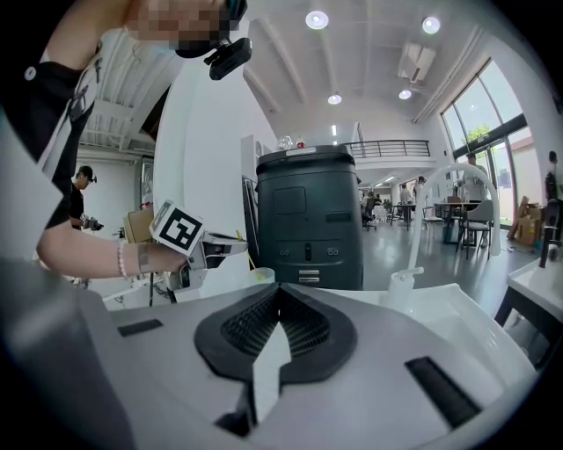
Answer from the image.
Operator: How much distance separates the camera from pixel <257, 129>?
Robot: The depth is 2.157 m.
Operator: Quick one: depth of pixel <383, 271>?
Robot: 1.500 m or so.
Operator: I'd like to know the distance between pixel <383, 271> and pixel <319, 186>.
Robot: roughly 1.740 m
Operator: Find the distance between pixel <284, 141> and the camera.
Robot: That's 0.625 m.
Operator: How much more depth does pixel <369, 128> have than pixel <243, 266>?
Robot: 3.363 m more distance.
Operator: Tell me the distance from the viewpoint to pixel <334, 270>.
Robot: Pixel <334, 270> sits about 0.583 m away.
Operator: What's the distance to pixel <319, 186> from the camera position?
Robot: It's 0.578 m away.
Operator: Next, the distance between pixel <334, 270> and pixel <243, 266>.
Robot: It's about 0.413 m.
